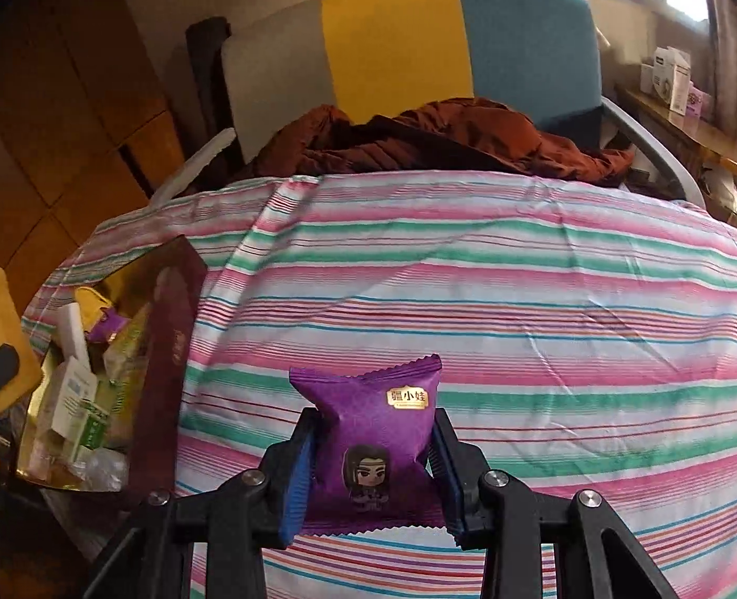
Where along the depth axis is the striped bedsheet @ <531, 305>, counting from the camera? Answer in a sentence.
That's 0.234 m.
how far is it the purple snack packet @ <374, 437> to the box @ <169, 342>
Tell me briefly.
About 0.228 m.
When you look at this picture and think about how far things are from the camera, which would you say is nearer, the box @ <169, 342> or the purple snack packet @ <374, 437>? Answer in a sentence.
That's the purple snack packet.
